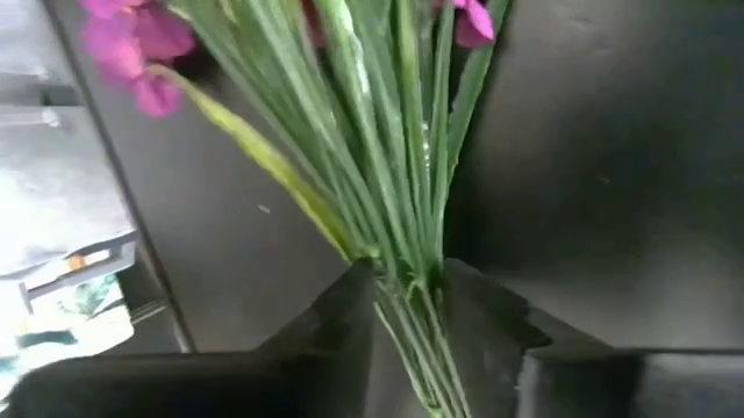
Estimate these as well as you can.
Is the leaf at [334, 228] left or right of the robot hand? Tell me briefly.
Left, judging by the image.

